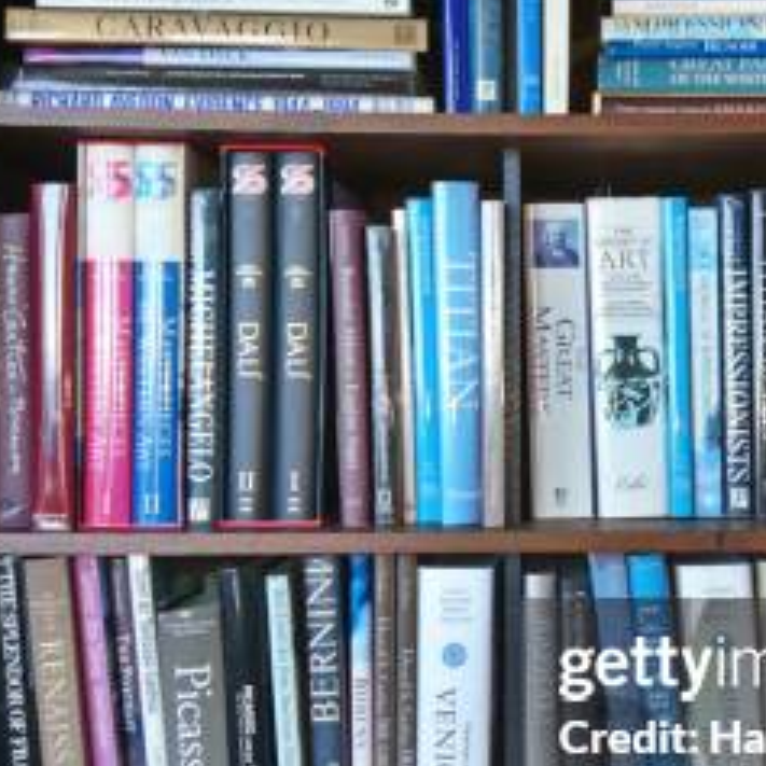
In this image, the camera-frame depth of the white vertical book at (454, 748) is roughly 1.59 m.
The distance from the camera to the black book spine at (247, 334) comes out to 1.59 m.
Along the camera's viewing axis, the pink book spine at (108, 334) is 1.60 m out.
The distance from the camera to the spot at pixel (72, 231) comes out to 1.60 m.
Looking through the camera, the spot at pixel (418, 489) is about 1.61 m away.
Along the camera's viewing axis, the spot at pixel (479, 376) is 1.59 m out.
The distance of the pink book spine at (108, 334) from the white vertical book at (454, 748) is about 0.44 m.
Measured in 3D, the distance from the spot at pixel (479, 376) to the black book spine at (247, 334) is 0.19 m.
